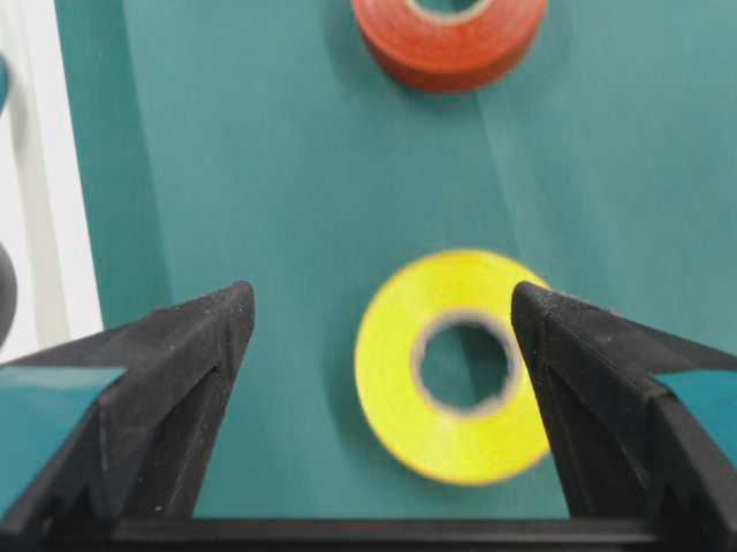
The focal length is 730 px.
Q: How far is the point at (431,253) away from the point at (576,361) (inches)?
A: Looks like 6.0 inches.
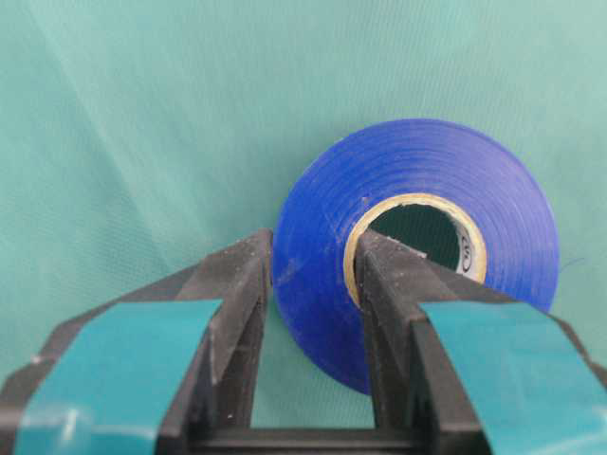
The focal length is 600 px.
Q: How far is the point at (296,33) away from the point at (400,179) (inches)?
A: Looks like 2.7 inches.
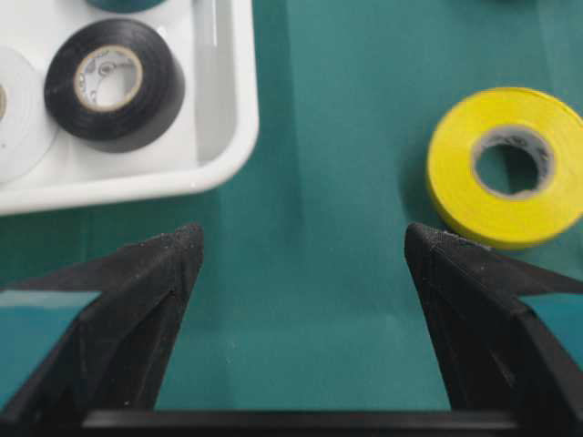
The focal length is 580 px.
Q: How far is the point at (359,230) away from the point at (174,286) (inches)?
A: Looks like 6.1 inches.
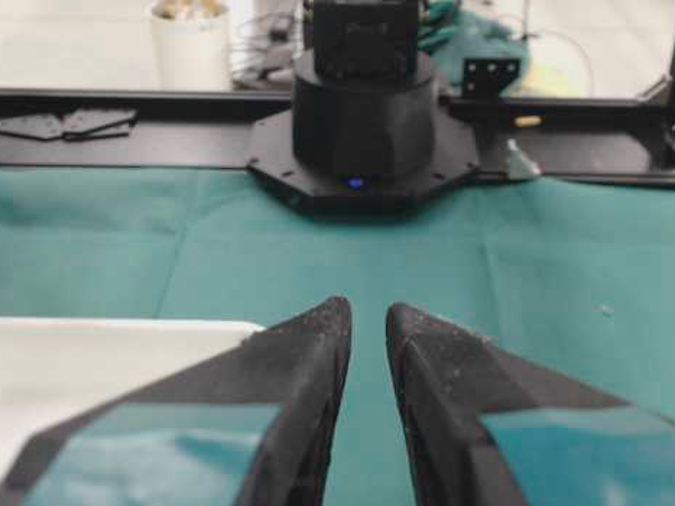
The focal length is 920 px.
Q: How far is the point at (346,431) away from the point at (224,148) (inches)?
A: Looks like 16.4 inches.
